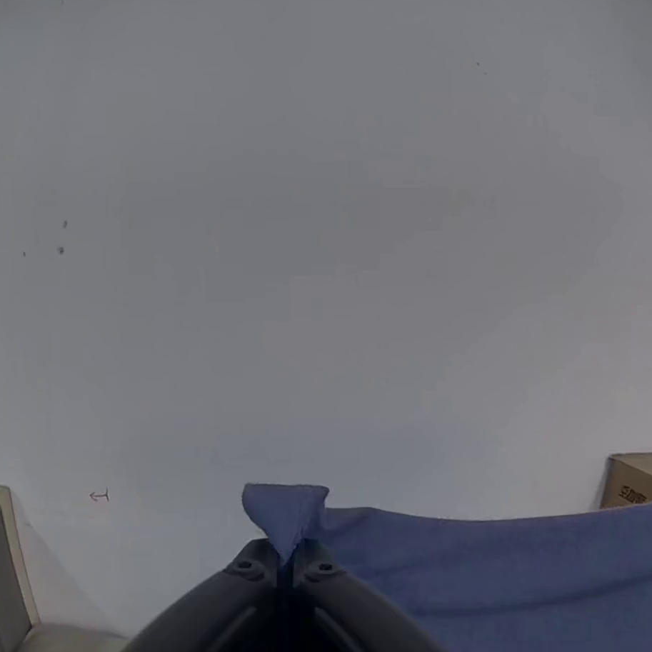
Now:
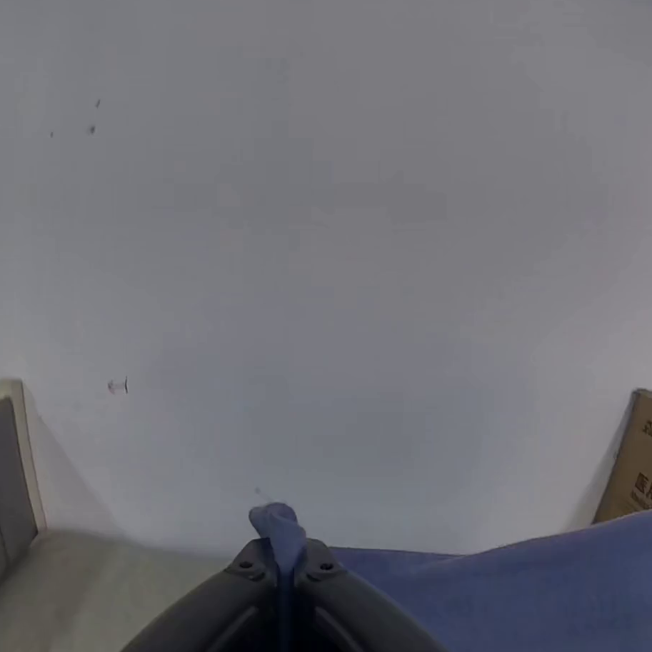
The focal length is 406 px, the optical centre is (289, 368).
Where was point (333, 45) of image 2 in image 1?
[285, 154]
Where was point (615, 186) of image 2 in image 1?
[573, 261]
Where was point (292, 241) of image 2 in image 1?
[254, 356]
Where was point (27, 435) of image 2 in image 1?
[16, 536]
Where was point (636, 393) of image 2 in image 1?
[611, 458]
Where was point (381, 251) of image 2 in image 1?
[340, 359]
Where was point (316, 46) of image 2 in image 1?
[268, 157]
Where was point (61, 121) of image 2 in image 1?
[33, 237]
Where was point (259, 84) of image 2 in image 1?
[215, 200]
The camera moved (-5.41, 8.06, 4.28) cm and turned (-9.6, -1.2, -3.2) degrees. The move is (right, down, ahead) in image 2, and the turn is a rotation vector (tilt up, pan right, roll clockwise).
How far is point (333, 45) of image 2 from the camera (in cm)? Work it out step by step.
In image 1: (285, 154)
Lens distortion: too large to triangulate
Depth ~ 63.9 cm
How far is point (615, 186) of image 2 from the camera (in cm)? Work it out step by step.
In image 1: (573, 261)
Lens distortion: too large to triangulate
Depth ~ 67.8 cm
